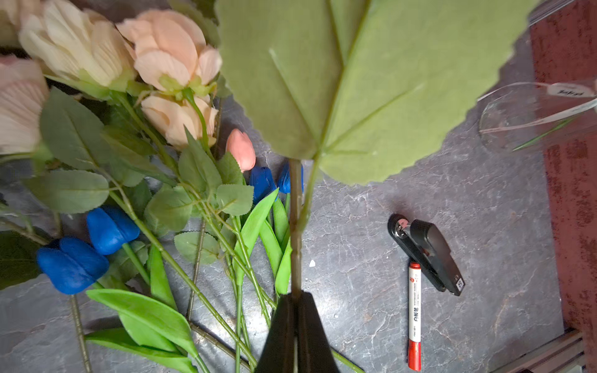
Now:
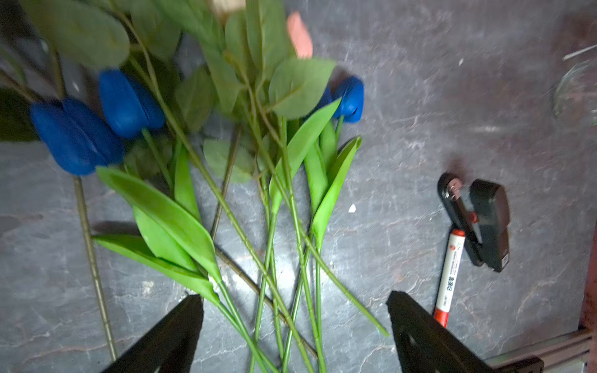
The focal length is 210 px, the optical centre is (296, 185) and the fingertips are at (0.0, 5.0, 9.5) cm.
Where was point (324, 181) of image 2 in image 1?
[278, 249]
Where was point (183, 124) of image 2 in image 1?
[154, 232]
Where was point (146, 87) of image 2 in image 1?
[124, 211]
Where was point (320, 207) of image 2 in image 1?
[279, 272]
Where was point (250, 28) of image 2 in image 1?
[196, 161]
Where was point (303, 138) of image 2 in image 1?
[253, 223]
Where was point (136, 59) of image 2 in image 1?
[115, 193]
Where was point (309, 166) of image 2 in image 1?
[264, 239]
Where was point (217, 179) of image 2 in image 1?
[188, 264]
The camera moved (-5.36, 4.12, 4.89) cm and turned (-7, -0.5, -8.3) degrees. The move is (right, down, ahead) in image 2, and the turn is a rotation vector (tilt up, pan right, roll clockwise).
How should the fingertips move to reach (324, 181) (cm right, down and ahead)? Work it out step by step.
Same point in image 1: (278, 249)
Lens distortion: small
Without the rotation = (278, 249) rotated by (7, 0.5, 8.3) degrees = (273, 219)
Disparity in x = 273 - 324 = -51 px
Pixels from centre = 273 - 296 = -23 px
Depth = (focal length * move right - pixels from centre * move ahead) / disparity = (210 * (-5.36) - (-23) * 4.89) / (-51) = (-1125.6 - (-112.47)) / (-51) = -1013.13 / (-51) = 19.9 cm
Right of the camera = (x - centre x) * depth / focal length = (324 - 296) * 19.9 / 210 = 2.7 cm
Down from the camera = (y - centre y) * depth / focal length = (181 - 185) * 19.9 / 210 = -0.4 cm
From the fingertips = (right, down, depth) - fingertips = (2.7, -0.4, 19.9) - (0.0, 5.0, 9.5) = (2.7, -5.4, 10.4) cm
Between the fingers? no
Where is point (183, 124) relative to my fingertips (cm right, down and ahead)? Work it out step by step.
Same point in image 1: (154, 232)
Lens distortion: small, but non-square pixels can throw off triangulation
Depth by eye: about 16.7 cm
Right of the camera: about -8.9 cm
Down from the camera: about -4.5 cm
From the fingertips = (right, down, depth) - fingertips = (-8.9, -4.5, 16.7) - (0.0, 5.0, 9.5) = (-8.9, -9.5, 7.2) cm
Between the fingers? no
